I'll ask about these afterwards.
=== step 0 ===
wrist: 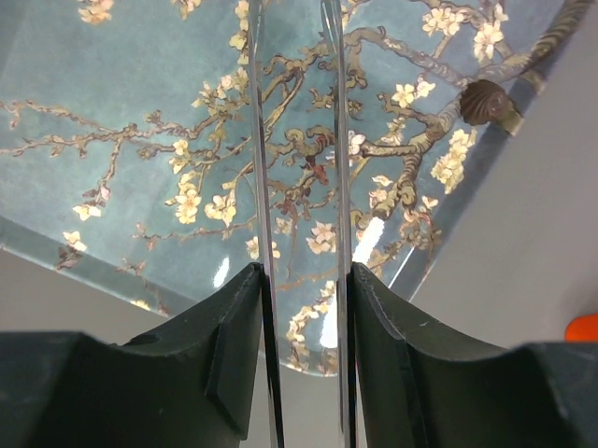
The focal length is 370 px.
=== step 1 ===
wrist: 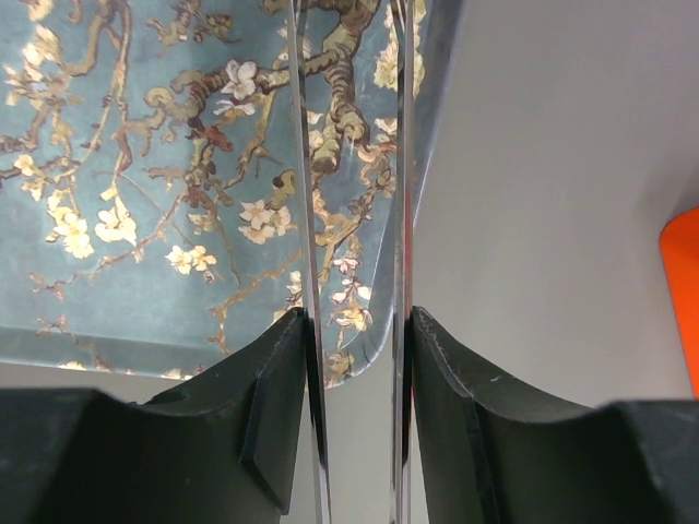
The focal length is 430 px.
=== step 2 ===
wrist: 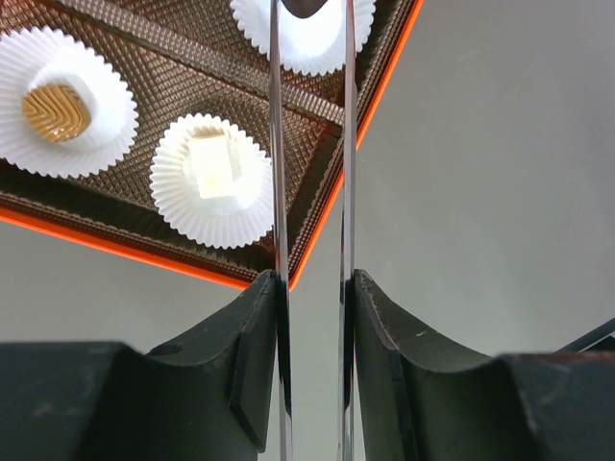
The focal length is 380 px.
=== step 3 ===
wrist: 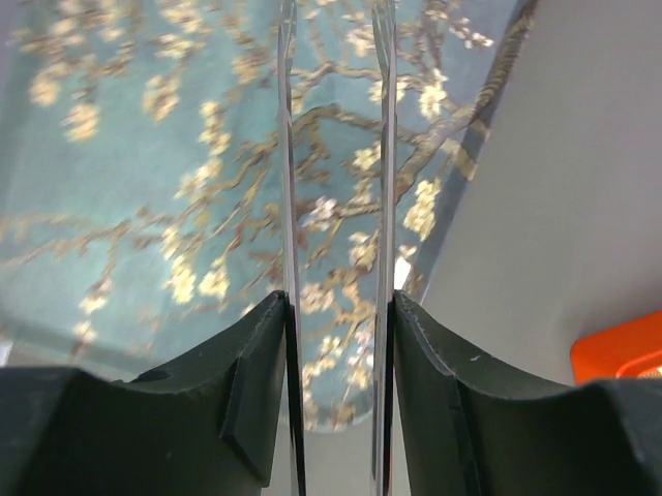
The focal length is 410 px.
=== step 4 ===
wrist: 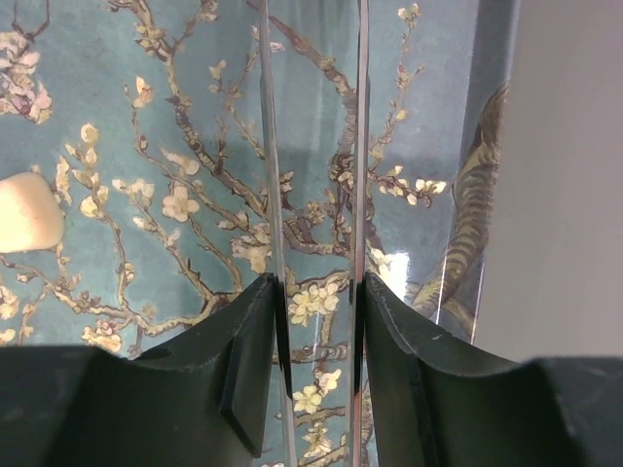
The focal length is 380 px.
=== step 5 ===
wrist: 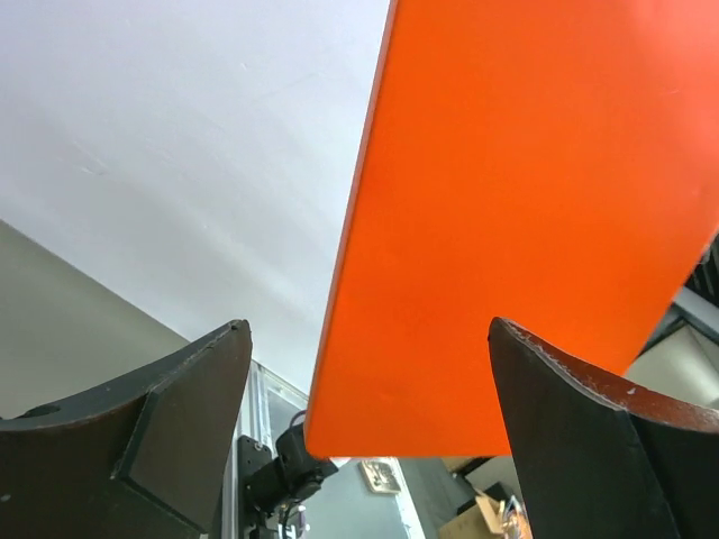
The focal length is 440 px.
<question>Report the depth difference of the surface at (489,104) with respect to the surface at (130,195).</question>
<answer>Roughly -501mm</answer>
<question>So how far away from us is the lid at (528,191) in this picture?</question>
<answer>Roughly 199mm</answer>
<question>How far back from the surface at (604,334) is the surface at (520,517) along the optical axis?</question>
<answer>Roughly 2661mm</answer>
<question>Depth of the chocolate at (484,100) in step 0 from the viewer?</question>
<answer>Roughly 243mm</answer>
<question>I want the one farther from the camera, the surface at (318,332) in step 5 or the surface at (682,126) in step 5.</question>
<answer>The surface at (318,332) in step 5</answer>
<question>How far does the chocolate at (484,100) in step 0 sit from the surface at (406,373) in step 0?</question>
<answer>Roughly 234mm</answer>
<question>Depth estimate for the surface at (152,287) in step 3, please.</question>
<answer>Roughly 288mm</answer>
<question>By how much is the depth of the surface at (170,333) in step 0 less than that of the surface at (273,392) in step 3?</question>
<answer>41mm</answer>
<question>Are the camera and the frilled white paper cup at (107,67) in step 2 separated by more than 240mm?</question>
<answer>Nope</answer>
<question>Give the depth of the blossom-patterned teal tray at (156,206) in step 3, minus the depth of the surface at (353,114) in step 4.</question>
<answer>104mm</answer>
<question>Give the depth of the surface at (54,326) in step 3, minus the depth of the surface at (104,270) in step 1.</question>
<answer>61mm</answer>
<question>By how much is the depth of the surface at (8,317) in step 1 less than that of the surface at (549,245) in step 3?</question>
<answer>95mm</answer>
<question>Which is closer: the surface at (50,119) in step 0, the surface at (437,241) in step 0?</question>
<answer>The surface at (50,119) in step 0</answer>
